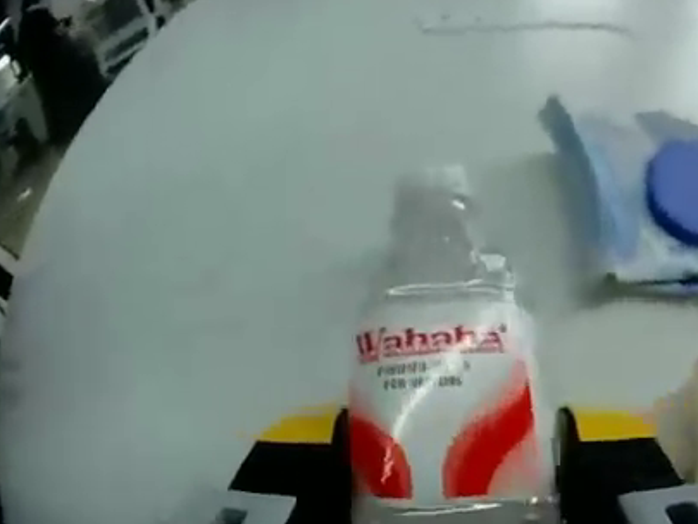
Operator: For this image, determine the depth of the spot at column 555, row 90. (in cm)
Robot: 20.9
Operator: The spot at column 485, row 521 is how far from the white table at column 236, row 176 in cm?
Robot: 21.7
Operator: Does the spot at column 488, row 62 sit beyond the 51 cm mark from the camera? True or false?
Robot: False.
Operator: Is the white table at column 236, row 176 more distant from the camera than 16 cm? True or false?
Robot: True.
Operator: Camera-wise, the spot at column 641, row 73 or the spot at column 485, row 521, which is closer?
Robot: spot at column 485, row 521
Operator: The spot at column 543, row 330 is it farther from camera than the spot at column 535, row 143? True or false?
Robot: False.
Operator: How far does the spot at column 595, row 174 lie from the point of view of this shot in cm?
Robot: 13.3
